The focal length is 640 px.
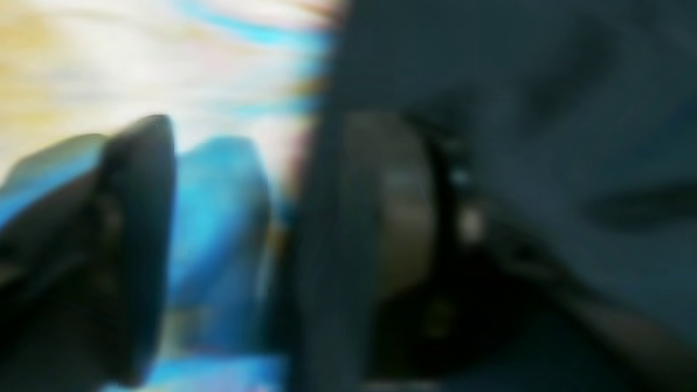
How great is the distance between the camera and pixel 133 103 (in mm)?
142

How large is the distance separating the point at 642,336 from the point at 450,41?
0.113m

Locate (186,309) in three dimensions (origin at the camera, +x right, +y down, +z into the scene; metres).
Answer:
(-0.039, 0.027, 0.147)

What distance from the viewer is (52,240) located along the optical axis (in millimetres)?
79

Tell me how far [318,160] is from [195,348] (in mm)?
55

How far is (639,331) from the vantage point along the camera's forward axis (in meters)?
0.071

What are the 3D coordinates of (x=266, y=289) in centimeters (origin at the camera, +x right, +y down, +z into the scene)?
(-2.1, 2.3, 15.5)

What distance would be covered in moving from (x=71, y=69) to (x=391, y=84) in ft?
0.249

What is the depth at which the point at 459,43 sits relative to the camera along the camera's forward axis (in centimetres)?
17.1

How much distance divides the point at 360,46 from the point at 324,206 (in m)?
0.042

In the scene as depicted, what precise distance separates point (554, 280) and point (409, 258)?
0.018m

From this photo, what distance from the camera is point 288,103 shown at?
157 mm

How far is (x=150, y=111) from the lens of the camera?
0.143 m

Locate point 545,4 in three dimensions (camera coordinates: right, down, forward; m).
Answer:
(0.054, -0.053, 0.183)

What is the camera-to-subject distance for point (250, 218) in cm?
15.4

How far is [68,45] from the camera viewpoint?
5.37 inches

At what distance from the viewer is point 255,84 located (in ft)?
0.505

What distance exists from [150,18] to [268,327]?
0.079 meters
